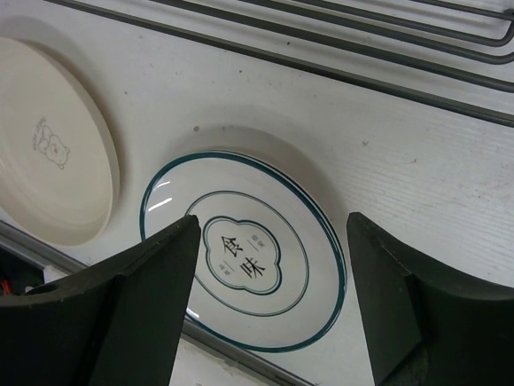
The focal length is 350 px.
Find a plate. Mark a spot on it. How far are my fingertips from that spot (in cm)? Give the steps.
Where the fingertips would meet: at (272, 221), depth ≈ 14.9 cm
Plate: at (270, 281), depth ≈ 28.4 cm
Forward = object depth - fingertip depth = 28.4 - 14.9 = 13.5 cm
Right of the fingertips ≈ -0.7 cm
Down from the fingertips ≈ 6.7 cm
Straight-line distance = sqrt(forward^2 + right^2 + down^2) = sqrt(13.5^2 + (-0.7)^2 + 6.7^2) = 15.1 cm
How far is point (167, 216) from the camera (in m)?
0.29
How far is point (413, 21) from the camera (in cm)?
19.2
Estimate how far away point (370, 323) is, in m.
0.11
